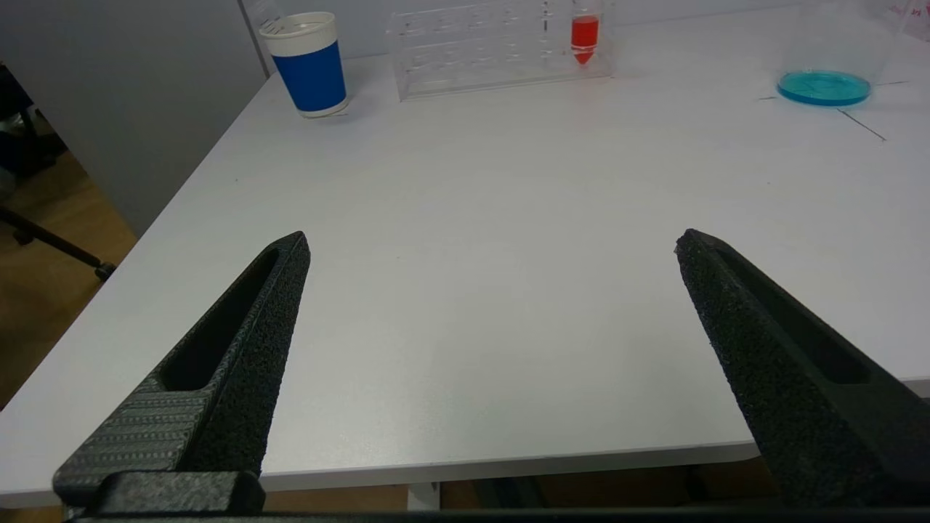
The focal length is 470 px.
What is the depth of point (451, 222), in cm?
35.1
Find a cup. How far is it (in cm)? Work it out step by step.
Position in the image: (301, 38)
Opposite edges: (278, 70), (341, 60)
Apparent span = sqrt((341 - 278)**2 + (70 - 60)**2) = 64 px
Actual span ~ 6.7 cm
Depth = focal length * actual span / apparent span = 470 * 6.7 / 64 = 49.2 cm
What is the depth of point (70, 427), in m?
0.256
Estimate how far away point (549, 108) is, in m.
0.475
